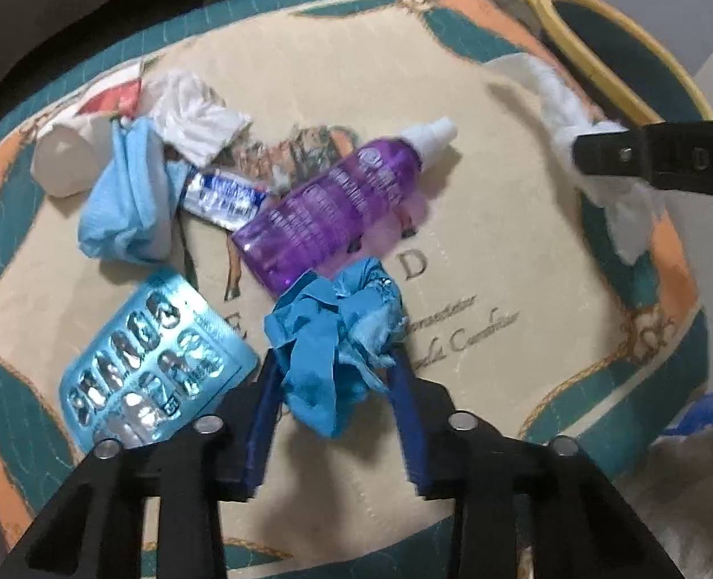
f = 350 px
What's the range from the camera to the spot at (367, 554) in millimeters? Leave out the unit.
117
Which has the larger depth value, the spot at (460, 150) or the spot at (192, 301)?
spot at (460, 150)
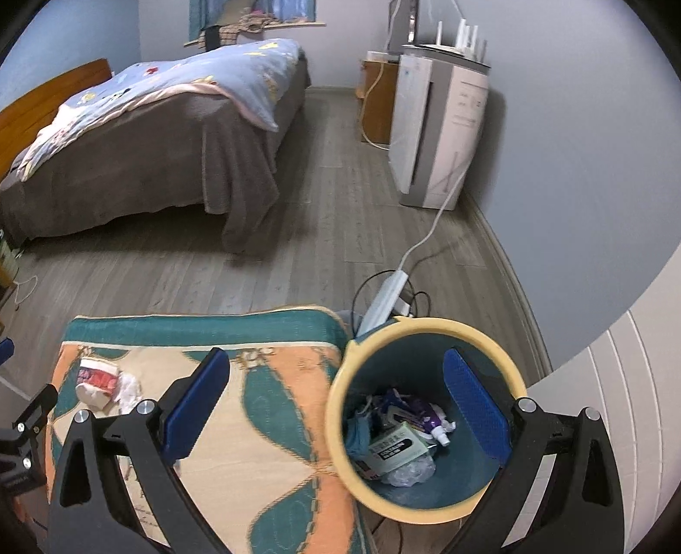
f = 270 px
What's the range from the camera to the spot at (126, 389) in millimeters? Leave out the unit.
252
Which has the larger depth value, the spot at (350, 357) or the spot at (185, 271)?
spot at (185, 271)
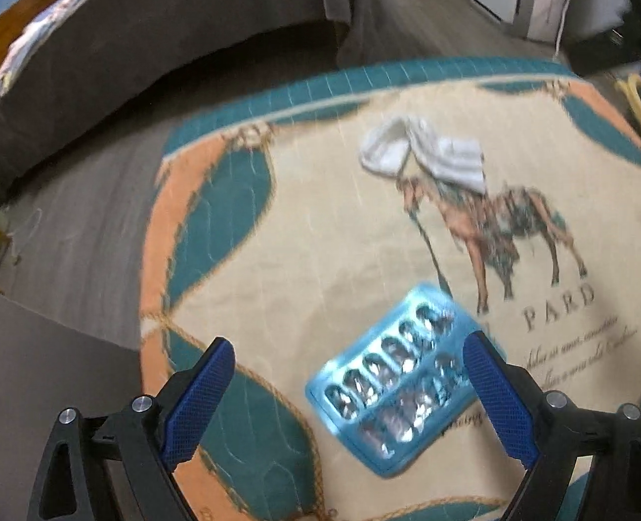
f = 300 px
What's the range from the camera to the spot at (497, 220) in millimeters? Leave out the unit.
180
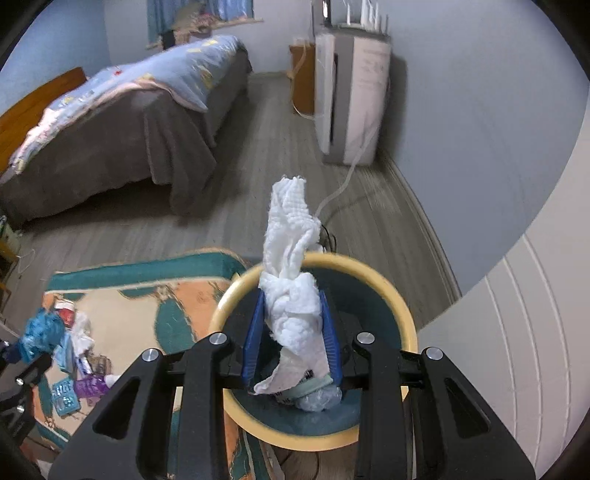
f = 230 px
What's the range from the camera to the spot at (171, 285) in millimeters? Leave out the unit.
315
